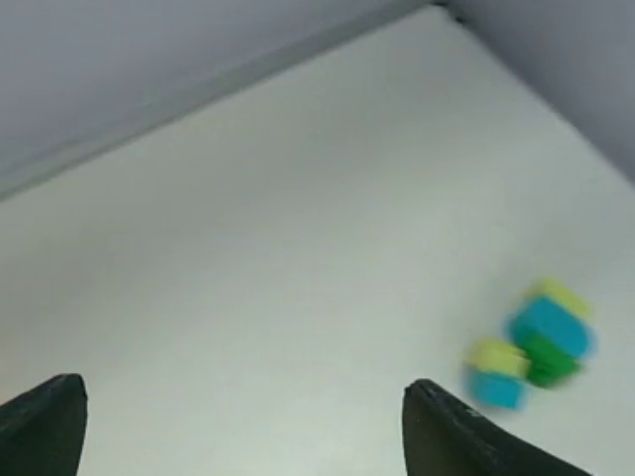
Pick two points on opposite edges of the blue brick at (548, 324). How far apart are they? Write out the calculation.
Real span ≈ 6.2 cm
Edge pixels: (514, 316), (591, 334)
Apparent span = sqrt((591 - 514)^2 + (334 - 316)^2) = 79 px
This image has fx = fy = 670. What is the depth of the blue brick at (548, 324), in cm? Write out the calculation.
Depth = focal length * real span / apparent span = 670 * 6.2 / 79 = 52.6 cm
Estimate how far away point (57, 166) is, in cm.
53.6
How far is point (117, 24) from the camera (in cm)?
49.7
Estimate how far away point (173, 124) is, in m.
0.578
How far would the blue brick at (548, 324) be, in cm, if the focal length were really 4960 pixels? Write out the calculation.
Depth = focal length * real span / apparent span = 4960 * 6.2 / 79 = 389.3 cm
